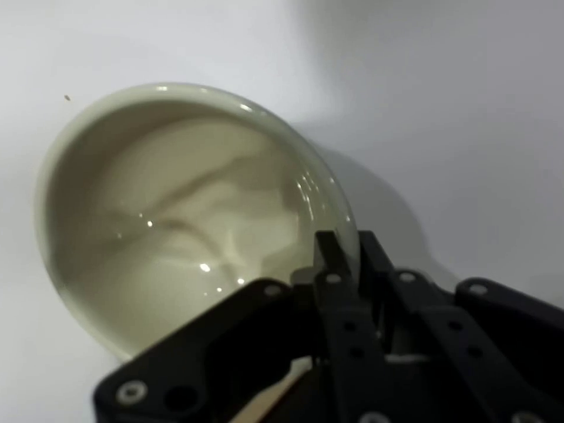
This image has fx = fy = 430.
(1) Need depth of the bowl at (180, 206) from the camera. Reply in plain English.
Solution: Its depth is about 20.5 cm.
(2) What's the camera's distance to pixel (393, 83)? Reply in plain English.
Solution: The depth is 19.4 cm.
(3) How far do you reckon pixel (393, 83) is from the bowl at (180, 206)? Reply in plain English.
Solution: Roughly 11.3 cm in a straight line.
(4) dist pixel (138, 372) to pixel (27, 308)? Reply in plain English.
Solution: That's roughly 23.0 cm.
(5) I'd like the distance from the camera to pixel (407, 340). Reply in plain English.
Solution: 11.2 cm, roughly.
